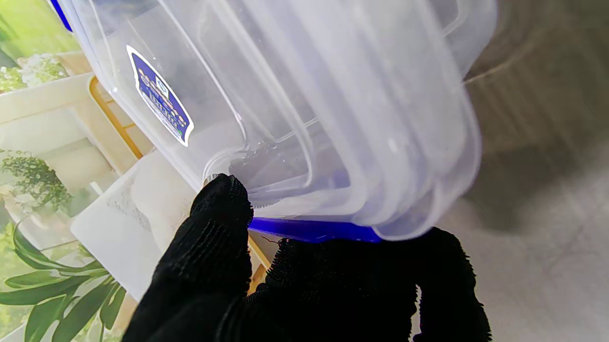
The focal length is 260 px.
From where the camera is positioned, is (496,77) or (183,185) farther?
(183,185)

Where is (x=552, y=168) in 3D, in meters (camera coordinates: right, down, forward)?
(0.088, -0.001, 0.095)

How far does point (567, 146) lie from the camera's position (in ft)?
0.29

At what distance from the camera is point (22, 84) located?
393 mm

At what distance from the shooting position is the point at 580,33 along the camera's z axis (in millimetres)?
72

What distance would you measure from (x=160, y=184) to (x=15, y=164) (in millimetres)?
188

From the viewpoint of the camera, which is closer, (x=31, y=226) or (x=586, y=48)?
(x=586, y=48)

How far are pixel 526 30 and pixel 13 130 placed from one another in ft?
1.87

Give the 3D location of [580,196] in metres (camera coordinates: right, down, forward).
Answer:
(0.096, 0.009, 0.093)

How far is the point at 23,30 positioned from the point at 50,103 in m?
0.14

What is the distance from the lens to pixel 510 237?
0.12 m

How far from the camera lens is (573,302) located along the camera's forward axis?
0.381ft

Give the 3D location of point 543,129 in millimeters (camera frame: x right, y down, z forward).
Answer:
(81, -14, 90)

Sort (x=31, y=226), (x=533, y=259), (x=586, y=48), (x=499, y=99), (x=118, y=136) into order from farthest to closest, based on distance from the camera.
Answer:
(x=118, y=136) > (x=31, y=226) > (x=533, y=259) > (x=499, y=99) > (x=586, y=48)

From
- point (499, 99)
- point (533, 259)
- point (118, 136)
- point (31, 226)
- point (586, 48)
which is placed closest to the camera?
point (586, 48)

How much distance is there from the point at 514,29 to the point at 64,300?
0.52 meters

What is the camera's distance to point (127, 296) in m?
0.38

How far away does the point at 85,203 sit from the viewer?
1.260 feet

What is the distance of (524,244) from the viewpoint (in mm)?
118

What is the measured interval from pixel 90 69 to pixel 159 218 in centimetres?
29.2

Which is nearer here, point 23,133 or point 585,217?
point 585,217

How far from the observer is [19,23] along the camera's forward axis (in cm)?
42.3

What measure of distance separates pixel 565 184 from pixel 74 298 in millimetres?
512
